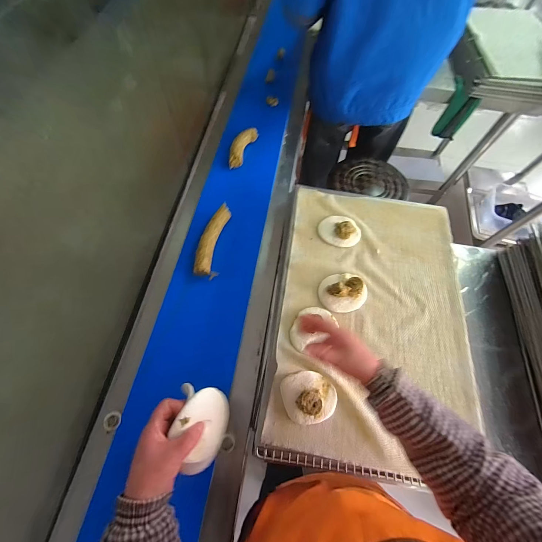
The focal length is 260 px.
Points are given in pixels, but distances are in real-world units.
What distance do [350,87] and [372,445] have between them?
0.944m

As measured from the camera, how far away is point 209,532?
43.6 centimetres

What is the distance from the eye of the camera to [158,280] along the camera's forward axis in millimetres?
656

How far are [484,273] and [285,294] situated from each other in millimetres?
599

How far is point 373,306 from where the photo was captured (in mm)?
555

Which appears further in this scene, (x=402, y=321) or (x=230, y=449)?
(x=402, y=321)

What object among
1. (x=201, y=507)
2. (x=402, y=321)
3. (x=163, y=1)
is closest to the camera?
(x=201, y=507)

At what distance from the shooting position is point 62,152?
2.028 ft

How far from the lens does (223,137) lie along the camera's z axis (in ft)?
2.802

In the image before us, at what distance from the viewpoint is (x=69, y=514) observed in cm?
43.9

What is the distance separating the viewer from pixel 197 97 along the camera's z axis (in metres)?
2.237

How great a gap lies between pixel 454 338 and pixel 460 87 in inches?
44.40

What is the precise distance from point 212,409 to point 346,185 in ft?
2.983

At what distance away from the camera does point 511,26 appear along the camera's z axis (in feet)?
3.621

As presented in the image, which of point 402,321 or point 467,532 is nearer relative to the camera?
point 467,532

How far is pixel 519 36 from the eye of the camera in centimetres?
108.9

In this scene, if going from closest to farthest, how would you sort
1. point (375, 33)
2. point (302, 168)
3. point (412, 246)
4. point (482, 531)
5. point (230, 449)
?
point (482, 531)
point (230, 449)
point (412, 246)
point (375, 33)
point (302, 168)

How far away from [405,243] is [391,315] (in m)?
0.198

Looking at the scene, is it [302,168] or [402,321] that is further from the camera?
[302,168]

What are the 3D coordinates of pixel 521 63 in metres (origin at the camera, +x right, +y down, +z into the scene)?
(1.046, -0.868, 1.078)

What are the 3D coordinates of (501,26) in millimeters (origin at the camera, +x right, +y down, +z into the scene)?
(1001, -1064, 1124)

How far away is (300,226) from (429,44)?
0.634 metres

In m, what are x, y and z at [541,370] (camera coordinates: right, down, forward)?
(0.617, 0.228, 0.590)
